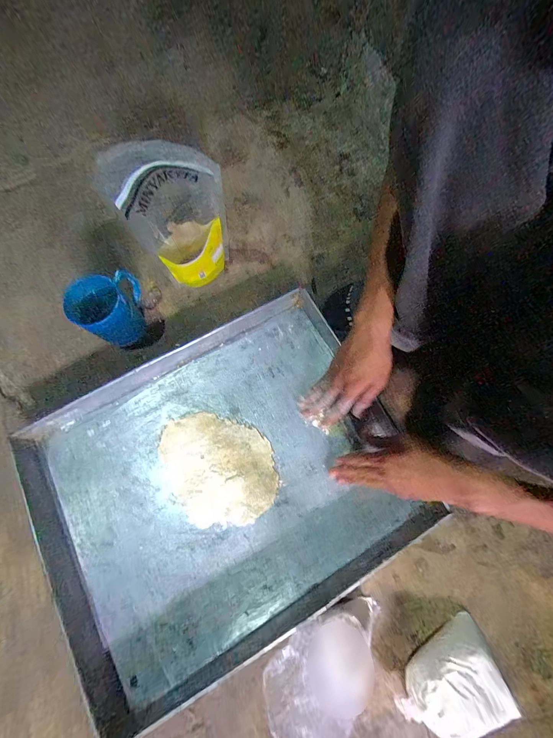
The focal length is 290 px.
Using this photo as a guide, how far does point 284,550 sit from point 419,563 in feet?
0.66

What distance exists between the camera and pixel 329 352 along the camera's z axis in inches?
20.11

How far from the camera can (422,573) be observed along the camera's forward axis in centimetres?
42.4

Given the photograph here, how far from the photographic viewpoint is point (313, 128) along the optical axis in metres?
0.64

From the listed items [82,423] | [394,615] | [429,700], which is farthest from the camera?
[82,423]

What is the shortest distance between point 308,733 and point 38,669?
38.4 cm

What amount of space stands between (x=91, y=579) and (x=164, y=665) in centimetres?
15.0

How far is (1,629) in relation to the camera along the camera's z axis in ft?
1.28

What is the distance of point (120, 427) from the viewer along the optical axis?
0.47m

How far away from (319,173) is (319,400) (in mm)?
495

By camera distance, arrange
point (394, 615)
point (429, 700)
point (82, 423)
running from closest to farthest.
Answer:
point (429, 700) → point (394, 615) → point (82, 423)

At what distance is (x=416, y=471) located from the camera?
358 millimetres

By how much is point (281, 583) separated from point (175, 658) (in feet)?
0.54

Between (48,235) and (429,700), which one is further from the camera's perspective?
(48,235)

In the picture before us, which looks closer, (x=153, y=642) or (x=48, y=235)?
(x=153, y=642)

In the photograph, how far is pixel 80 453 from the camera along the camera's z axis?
1.504 feet

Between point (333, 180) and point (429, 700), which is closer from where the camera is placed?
point (429, 700)

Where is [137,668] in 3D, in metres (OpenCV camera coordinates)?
(-0.182, 0.392, 0.379)

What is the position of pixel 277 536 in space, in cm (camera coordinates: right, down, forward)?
(0.1, 25.3, 43.7)

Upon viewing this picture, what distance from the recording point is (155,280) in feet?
1.81

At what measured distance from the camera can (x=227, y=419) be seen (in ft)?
1.58

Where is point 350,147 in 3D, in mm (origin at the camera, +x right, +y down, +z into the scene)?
(159, -475, 622)
